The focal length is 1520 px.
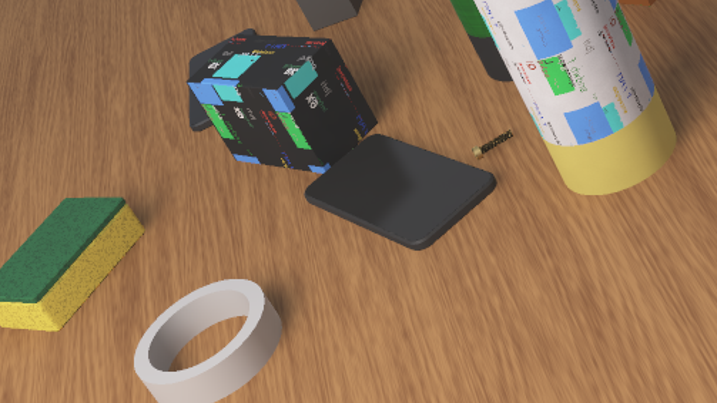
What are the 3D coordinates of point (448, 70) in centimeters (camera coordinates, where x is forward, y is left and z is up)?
(116.8, -6.9, 10.0)

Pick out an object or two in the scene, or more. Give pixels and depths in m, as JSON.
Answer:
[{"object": "phone", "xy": [401, 191], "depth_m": 1.042}, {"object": "sponge", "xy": [62, 264], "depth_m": 1.133}, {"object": "box", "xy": [282, 101], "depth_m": 1.094}]

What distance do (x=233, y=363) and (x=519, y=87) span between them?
247 millimetres

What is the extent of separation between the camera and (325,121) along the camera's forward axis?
1.12m

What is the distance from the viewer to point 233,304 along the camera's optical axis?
1.02m

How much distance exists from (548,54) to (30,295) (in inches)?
17.57

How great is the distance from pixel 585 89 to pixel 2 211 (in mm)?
645

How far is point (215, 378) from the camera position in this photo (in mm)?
953

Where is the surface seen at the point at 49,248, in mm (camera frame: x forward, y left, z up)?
(1164, 237, -36)

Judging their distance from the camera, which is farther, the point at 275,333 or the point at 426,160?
the point at 426,160

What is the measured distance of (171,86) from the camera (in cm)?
139.8

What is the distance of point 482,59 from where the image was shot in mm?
1117

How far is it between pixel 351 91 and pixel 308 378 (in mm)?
276

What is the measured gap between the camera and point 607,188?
36.94 inches

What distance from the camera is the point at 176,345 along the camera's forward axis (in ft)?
3.37

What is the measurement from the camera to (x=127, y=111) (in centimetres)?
139.9
